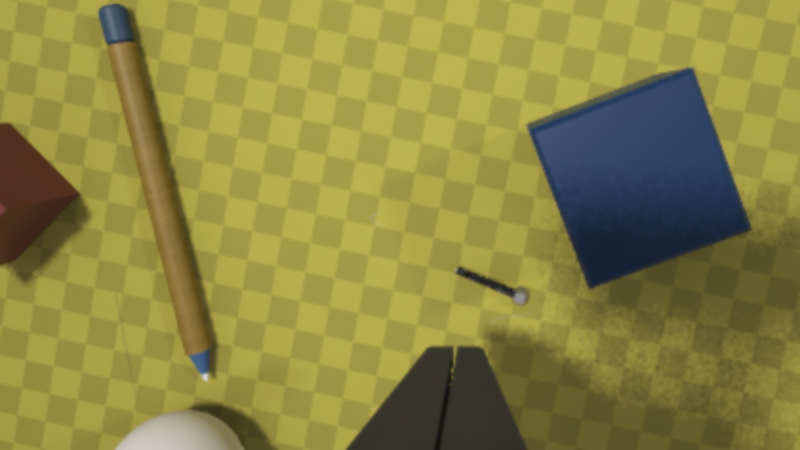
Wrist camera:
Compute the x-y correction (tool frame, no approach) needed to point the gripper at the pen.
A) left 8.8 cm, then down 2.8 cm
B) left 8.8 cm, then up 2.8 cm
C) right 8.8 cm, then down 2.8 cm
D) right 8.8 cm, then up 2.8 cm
B
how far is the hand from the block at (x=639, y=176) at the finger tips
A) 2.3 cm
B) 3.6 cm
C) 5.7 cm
C
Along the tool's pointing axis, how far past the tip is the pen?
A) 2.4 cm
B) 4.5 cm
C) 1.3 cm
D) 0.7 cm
B
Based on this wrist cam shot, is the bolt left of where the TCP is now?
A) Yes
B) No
B
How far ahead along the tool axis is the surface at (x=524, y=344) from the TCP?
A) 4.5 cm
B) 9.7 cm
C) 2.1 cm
A
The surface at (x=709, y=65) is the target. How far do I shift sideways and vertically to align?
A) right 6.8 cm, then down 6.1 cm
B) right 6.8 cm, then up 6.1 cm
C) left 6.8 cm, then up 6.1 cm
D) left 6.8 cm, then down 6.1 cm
B
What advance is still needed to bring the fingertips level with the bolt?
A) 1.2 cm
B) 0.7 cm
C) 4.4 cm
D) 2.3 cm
C
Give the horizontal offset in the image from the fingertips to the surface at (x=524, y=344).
Right 1.7 cm.
